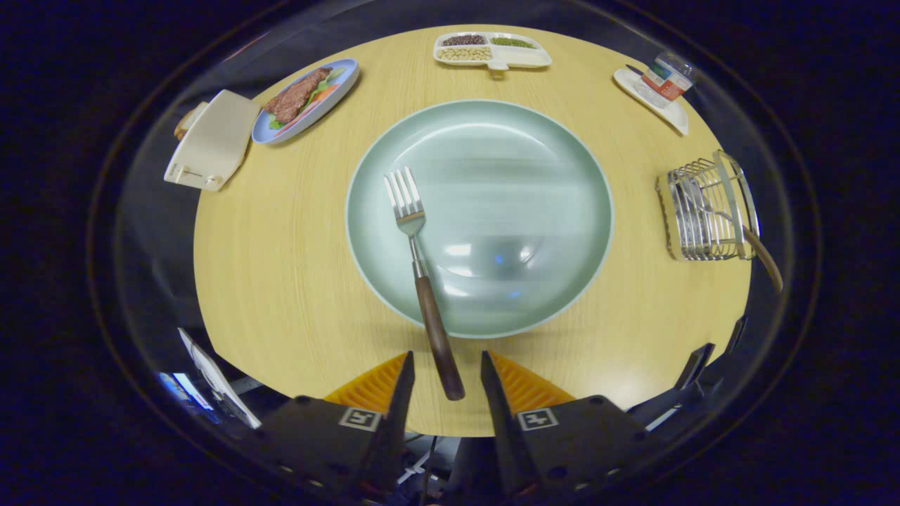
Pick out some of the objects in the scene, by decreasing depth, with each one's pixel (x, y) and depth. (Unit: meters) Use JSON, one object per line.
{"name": "fork with wooden handle", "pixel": [403, 195], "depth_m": 0.164}
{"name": "light green plate", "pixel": [517, 226], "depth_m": 0.157}

